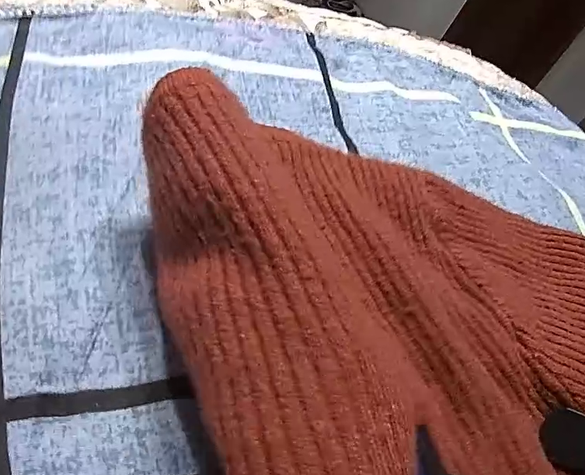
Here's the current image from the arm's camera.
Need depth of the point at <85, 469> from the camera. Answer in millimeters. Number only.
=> 110
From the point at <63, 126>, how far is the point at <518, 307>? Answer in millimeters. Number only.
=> 188
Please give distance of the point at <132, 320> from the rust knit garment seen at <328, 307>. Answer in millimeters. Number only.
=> 67
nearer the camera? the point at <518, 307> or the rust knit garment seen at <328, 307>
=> rust knit garment seen at <328, 307>
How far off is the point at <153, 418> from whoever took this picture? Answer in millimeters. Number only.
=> 126
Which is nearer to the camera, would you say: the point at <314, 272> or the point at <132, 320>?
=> point at <314, 272>
